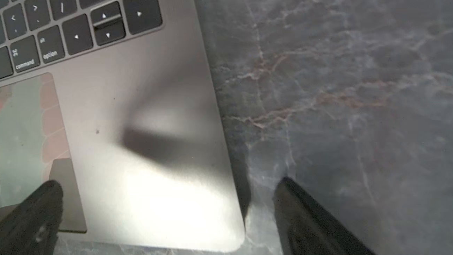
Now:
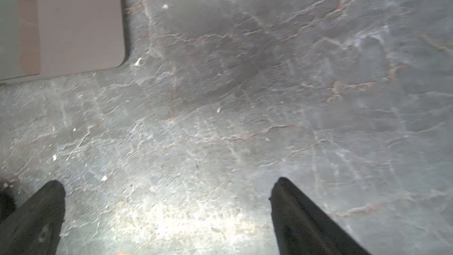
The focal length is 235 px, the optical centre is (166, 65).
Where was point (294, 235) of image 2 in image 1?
on the gripper
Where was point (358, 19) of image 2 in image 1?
out of view
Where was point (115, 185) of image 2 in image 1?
out of view
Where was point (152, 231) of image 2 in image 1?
out of view
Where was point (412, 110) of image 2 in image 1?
out of view
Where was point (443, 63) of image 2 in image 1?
out of view
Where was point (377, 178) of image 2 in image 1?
out of view
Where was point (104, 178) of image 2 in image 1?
out of view
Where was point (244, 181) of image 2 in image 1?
out of view
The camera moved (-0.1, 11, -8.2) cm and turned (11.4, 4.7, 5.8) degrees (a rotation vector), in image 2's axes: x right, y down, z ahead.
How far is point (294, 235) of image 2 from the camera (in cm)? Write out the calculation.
Match in image 1: it moves with the camera, so can't triangulate
Depth ~ 7.9 cm
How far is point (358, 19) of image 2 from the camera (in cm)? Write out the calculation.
Match in image 1: out of view, so can't triangulate
Depth ~ 15.0 cm
